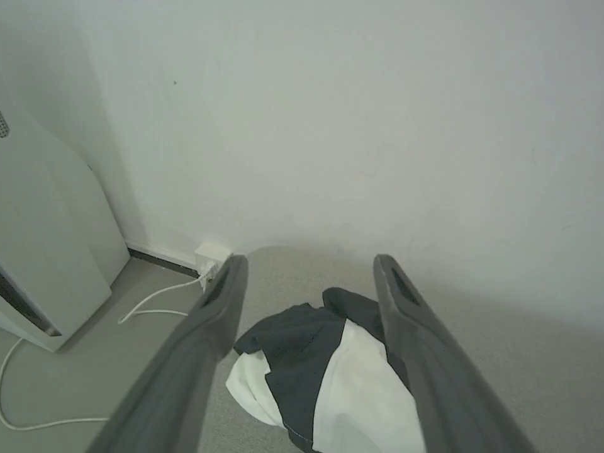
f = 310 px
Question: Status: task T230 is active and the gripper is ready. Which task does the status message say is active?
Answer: The active task is T230.

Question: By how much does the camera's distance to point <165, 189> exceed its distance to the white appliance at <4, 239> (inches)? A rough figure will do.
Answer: Roughly 7 inches.

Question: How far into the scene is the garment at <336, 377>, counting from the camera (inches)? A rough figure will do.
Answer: Roughly 12 inches.

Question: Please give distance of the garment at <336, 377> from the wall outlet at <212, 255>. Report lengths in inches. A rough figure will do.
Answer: Roughly 25 inches.

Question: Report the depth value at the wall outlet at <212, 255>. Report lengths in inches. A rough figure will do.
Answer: Roughly 34 inches.

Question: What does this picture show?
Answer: A crumpled black and white cloth lies on a grey surface in front of a pale wall, with two gripper fingers reaching toward it.

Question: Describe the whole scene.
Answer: Two dark gripper fingers point into view over a grey surface where a crumpled black and white piece of fabric lies. A plain pale wall fills the background. On the left are a white, boxy object and white cable running along the floor, with a small white box at the base of the wall.

